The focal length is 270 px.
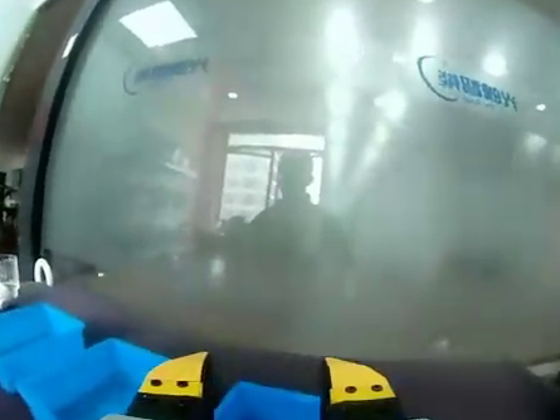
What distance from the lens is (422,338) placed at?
1.248ft

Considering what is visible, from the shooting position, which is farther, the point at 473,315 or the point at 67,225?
the point at 67,225

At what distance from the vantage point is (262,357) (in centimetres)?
37.5

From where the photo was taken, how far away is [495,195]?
0.37 m

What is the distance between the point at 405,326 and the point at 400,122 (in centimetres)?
34.6

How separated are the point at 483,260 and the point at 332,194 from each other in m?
0.30

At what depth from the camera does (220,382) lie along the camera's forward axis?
0.29m

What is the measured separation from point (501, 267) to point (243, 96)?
0.57 meters

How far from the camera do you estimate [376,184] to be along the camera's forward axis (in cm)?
40.9

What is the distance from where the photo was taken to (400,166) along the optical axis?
1.321 ft

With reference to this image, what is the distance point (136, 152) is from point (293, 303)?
1.418ft

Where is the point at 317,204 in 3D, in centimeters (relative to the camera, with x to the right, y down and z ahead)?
(6.0, -0.9, 42.4)

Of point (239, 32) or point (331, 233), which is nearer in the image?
point (331, 233)

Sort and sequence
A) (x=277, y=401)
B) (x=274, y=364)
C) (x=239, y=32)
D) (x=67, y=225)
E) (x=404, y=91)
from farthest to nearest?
(x=67, y=225)
(x=239, y=32)
(x=404, y=91)
(x=274, y=364)
(x=277, y=401)

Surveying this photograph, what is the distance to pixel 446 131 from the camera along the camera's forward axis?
38.9 centimetres

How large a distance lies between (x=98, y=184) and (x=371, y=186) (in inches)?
22.57

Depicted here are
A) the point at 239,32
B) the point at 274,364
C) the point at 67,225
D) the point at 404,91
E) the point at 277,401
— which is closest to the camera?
the point at 277,401

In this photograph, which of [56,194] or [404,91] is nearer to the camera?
[404,91]

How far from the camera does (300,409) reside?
0.20 m

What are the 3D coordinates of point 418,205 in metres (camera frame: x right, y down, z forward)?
(0.226, -0.011, 0.395)

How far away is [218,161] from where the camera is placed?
45.7 cm

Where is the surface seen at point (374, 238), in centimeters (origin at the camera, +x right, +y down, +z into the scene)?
(15.1, 4.3, 40.6)
